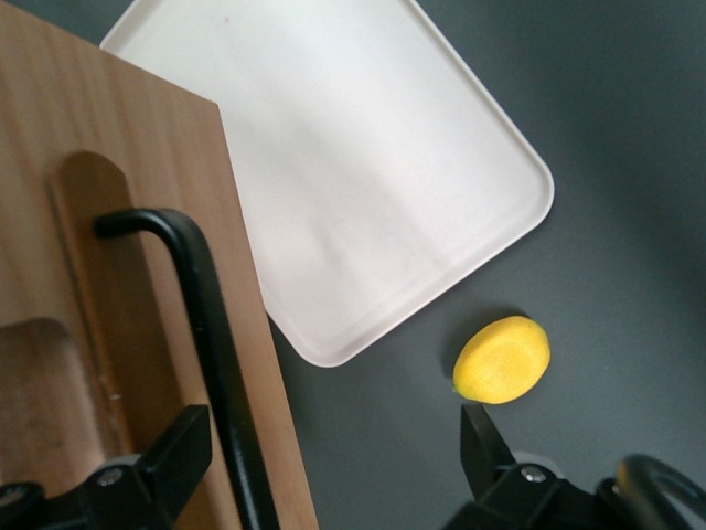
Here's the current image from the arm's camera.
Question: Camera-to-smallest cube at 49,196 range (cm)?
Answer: Smallest cube not found.

Question: Where in the image do you see a yellow lemon, and how far from the camera (in cm)?
Answer: 502,358, 33.0 cm

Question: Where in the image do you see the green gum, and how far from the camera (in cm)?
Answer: No green gum in view.

